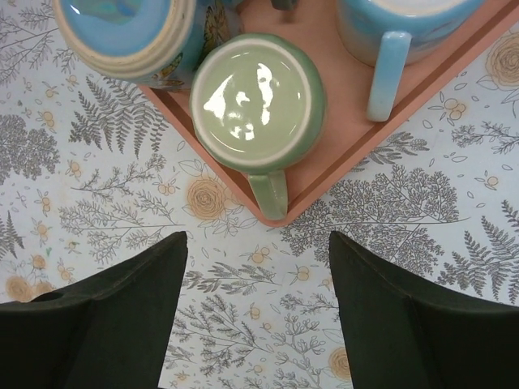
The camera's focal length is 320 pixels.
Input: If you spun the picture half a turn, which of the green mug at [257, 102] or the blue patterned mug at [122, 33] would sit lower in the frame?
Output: the blue patterned mug
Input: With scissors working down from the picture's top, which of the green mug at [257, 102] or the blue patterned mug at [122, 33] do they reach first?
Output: the blue patterned mug
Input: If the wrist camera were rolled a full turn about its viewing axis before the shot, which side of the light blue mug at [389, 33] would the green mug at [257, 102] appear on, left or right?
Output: left
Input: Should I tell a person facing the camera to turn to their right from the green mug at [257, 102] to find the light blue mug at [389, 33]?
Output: no
